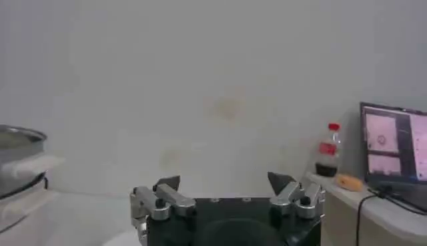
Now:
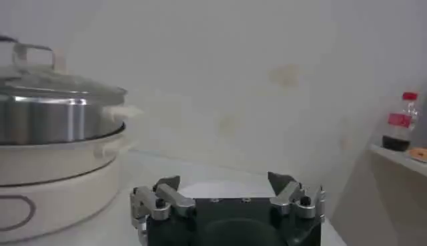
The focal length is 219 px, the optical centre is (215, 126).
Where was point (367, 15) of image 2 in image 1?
[293, 54]
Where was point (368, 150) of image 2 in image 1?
[304, 176]
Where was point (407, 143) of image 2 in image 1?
[335, 169]
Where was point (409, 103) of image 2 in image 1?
[334, 133]
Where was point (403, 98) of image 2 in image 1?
[329, 128]
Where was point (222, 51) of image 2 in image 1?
[162, 87]
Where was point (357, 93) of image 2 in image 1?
[291, 124]
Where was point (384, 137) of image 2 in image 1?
[317, 163]
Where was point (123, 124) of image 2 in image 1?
[40, 173]
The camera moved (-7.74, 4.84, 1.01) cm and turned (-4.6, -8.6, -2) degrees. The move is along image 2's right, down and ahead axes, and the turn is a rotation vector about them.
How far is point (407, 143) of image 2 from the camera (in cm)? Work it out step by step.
Same point in image 1: (335, 169)
Lens distortion: too large to triangulate
Depth by eye ≈ 60.8 cm
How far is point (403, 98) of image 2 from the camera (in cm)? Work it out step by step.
Same point in image 1: (329, 128)
Lens distortion: too large to triangulate
Depth by eye ≈ 61.2 cm
